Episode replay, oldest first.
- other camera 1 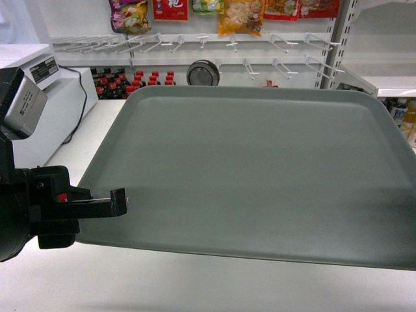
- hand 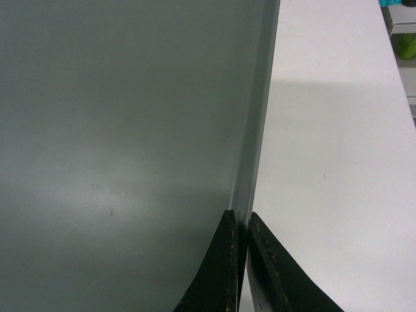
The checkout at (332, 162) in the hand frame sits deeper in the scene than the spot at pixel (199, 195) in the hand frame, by 155 mm.
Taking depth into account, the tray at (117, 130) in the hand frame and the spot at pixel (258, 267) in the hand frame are 93 mm apart.
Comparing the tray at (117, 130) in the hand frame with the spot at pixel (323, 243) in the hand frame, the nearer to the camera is the tray at (117, 130) in the hand frame.
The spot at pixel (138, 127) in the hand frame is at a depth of 129 mm.
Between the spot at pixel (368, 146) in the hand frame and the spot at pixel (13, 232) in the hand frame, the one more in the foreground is the spot at pixel (13, 232) in the hand frame.
